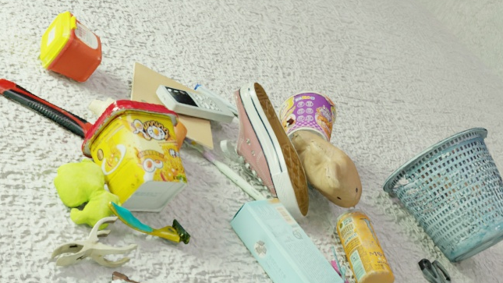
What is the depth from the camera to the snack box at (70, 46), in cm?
111.9
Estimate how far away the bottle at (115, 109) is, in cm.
107.1
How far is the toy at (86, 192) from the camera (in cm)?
90.7
